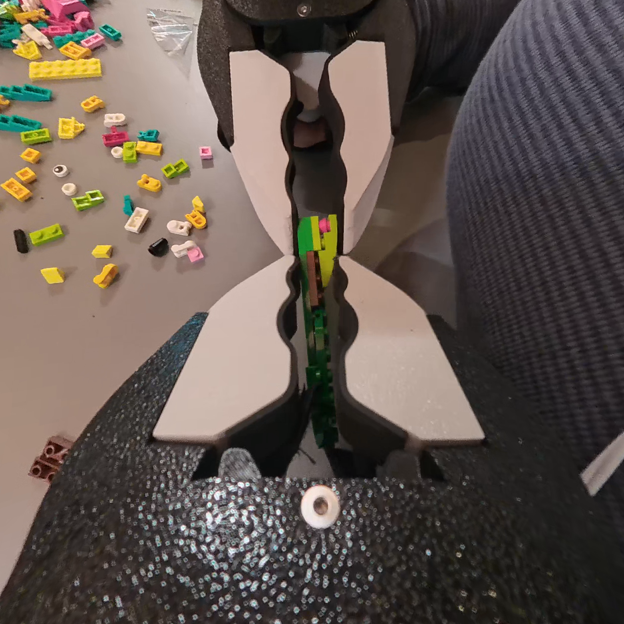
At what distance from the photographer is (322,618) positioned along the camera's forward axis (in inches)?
1.70

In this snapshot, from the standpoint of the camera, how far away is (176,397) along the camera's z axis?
0.239 feet

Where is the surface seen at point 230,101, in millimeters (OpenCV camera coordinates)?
(-35, -92, 131)

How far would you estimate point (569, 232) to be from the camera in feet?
0.342

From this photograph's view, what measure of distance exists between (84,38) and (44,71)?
0.153 feet

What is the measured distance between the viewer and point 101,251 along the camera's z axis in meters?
0.190

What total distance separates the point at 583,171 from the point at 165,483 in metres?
0.145

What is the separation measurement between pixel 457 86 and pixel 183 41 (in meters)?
0.233

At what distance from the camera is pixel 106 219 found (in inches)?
7.95

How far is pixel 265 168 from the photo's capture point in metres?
0.134

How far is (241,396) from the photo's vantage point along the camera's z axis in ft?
0.240

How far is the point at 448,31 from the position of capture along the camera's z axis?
18.9cm

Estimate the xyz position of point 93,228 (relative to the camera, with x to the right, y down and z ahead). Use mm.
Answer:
(-137, -54, 199)

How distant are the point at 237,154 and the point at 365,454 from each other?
12.4 centimetres

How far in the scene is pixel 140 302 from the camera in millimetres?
189

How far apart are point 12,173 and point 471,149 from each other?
27.8cm

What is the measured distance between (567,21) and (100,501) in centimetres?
19.9

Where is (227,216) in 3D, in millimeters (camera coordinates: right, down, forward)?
(-57, -65, 211)
